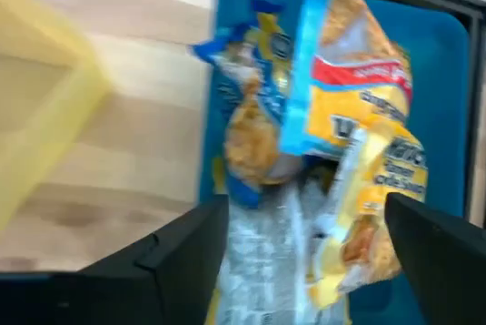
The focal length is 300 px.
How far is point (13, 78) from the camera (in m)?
0.220
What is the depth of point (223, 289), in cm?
18.4
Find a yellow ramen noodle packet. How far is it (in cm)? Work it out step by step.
Pixel: (382, 164)
Opposite edges: (341, 294), (398, 124)
Apparent size = sqrt((398 - 341)^2 + (294 - 124)^2) = 179 px
Physical size ≈ 10.5 cm
Distance = focal length * physical size / apparent size = 300 * 10.5 / 179 = 17.6 cm
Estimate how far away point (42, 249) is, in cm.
21.7
